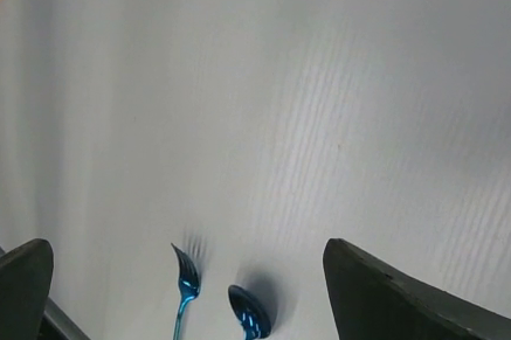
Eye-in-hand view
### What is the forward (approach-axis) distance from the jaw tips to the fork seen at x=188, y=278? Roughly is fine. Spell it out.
Four inches.

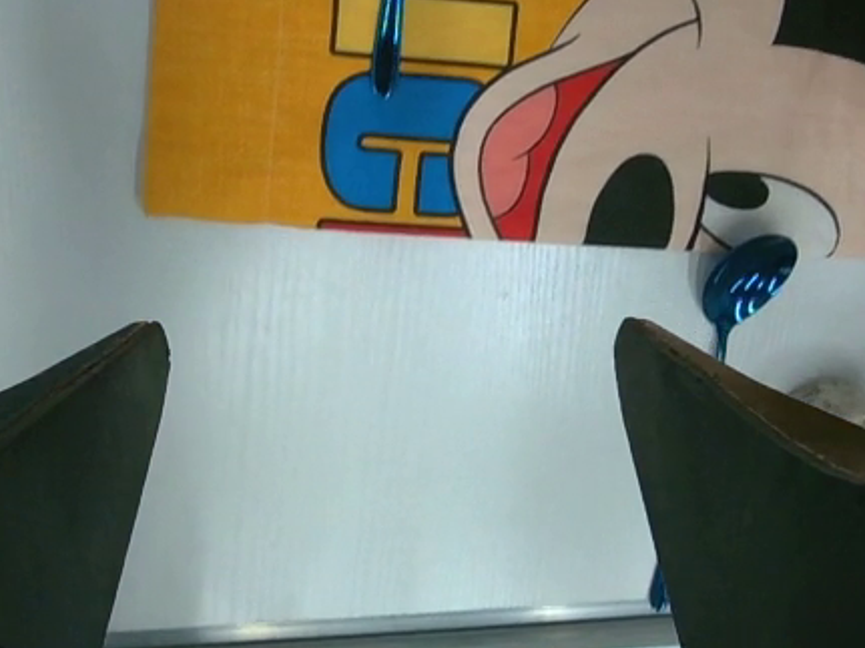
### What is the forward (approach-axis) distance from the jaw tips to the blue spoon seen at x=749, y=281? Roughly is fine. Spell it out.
Five inches.

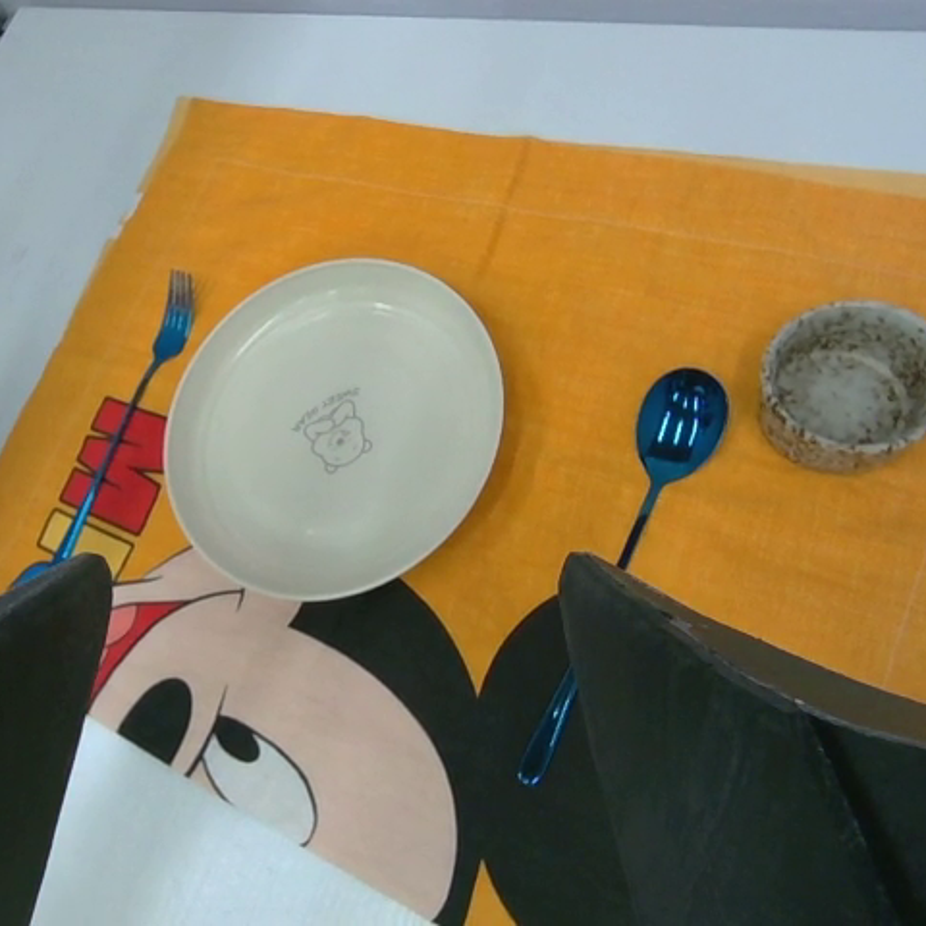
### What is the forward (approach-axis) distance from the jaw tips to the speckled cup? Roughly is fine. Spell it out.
Seven inches.

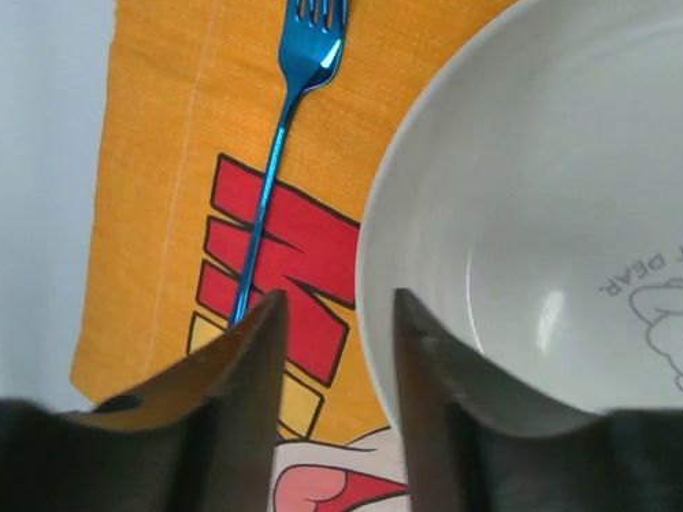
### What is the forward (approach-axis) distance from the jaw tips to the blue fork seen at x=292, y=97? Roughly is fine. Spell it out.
Three inches.

